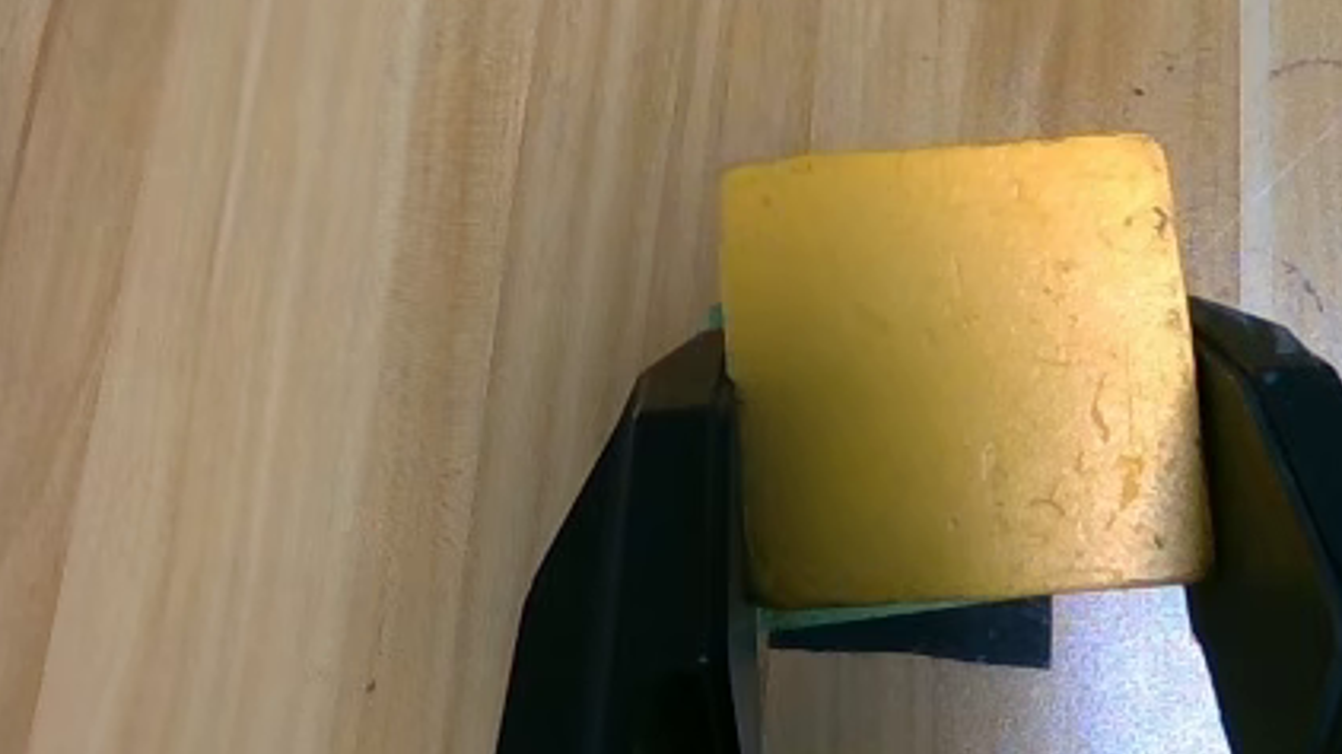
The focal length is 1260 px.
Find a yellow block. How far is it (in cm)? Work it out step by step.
Location: (958, 319)
Edges: (740, 392), (1190, 352)
Size in pixels = sqrt((1190 - 740)^2 + (392 - 352)^2) = 452 px
Real size ≈ 3.9 cm
Depth = focal length * real size / size in pixels = 1260 * 3.9 / 452 = 10.9 cm
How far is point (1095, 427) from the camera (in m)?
0.11
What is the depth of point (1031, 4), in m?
0.24
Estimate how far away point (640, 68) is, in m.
0.25
